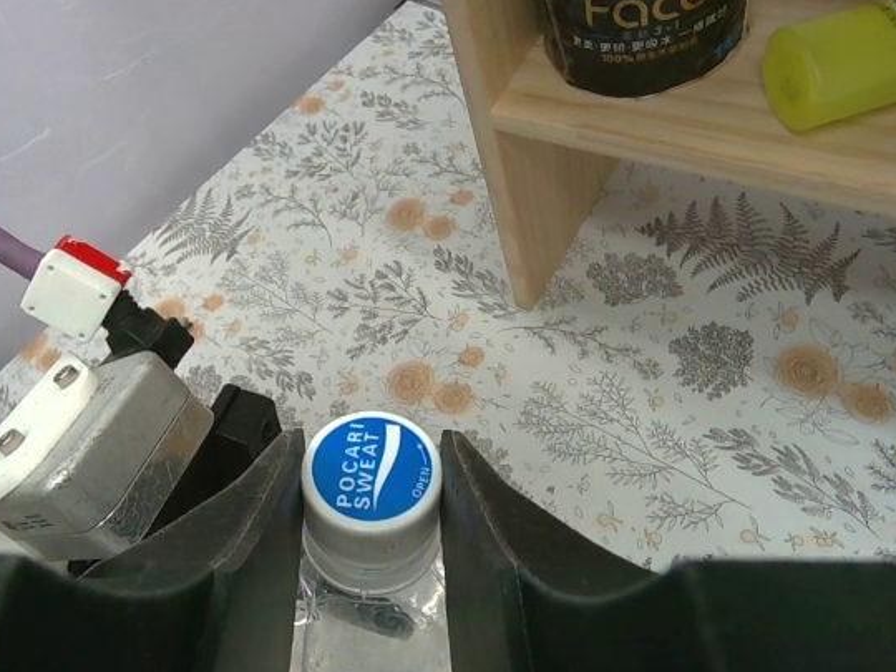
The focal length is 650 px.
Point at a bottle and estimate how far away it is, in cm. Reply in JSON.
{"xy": [835, 67], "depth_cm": 26.9}
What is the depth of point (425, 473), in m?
0.133
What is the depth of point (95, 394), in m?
0.145
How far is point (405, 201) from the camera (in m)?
0.639
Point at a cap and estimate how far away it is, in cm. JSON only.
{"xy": [370, 468], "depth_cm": 13.4}
